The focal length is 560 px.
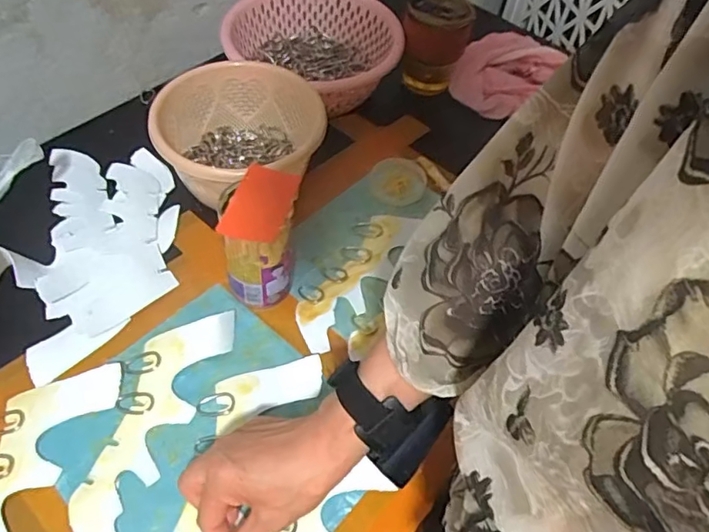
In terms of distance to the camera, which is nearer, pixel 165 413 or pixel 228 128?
pixel 165 413

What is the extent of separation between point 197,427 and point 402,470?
18.1cm

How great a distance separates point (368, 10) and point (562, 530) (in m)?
0.670

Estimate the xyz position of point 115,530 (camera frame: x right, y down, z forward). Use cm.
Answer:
(-18.2, 20.1, 42.4)

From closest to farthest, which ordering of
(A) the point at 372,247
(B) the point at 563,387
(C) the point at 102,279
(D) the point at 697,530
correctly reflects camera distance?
(D) the point at 697,530 → (B) the point at 563,387 → (C) the point at 102,279 → (A) the point at 372,247

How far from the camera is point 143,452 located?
45.9cm

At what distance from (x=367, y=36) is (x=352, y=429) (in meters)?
0.568

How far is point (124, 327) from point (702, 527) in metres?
0.478

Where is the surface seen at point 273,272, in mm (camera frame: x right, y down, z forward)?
(-75, 6, 511)

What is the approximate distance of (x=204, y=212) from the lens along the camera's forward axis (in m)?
0.609

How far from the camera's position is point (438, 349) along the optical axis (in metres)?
0.357

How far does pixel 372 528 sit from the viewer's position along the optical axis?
446 mm

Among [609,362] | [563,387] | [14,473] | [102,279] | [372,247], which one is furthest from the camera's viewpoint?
[372,247]

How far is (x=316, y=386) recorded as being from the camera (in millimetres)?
502

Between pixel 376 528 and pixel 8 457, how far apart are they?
0.300 meters

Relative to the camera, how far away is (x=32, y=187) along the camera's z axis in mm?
580

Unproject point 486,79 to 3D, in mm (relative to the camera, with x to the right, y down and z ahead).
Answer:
(178, -251, 750)

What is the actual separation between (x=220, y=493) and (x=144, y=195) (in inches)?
13.72

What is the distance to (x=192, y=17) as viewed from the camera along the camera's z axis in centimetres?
69.2

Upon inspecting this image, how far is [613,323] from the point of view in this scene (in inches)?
7.74

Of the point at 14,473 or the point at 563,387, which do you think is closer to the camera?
the point at 563,387

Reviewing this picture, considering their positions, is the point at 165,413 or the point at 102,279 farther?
the point at 102,279

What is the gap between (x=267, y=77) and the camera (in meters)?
0.616
